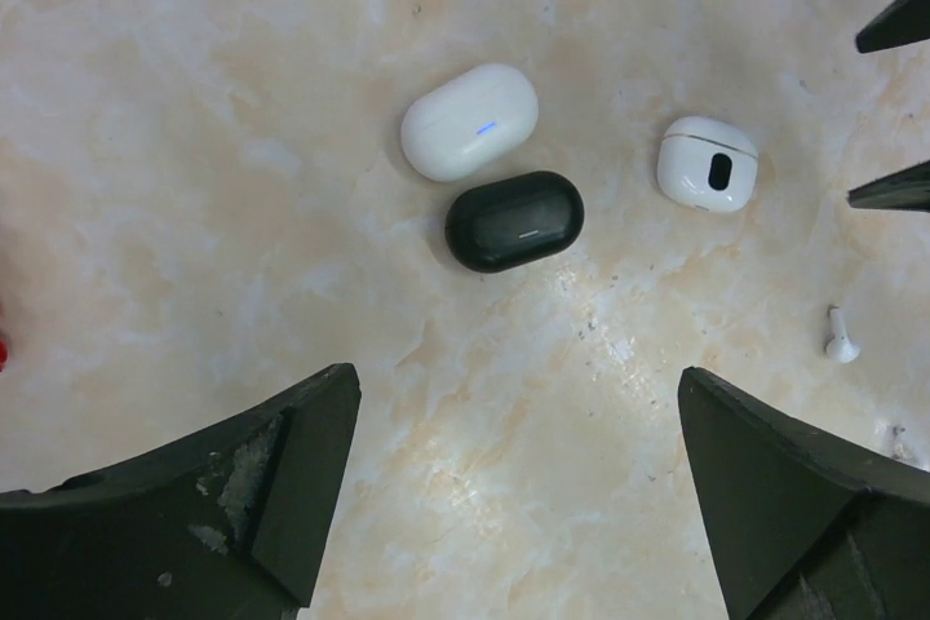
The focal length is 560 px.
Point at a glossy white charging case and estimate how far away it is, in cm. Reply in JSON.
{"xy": [472, 119], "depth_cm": 24.5}
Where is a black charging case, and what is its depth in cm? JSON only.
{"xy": [514, 220], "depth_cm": 25.1}
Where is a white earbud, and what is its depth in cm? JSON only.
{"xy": [841, 349], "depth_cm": 31.9}
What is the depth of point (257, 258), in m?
0.243
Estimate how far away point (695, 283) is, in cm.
30.3
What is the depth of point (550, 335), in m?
0.280
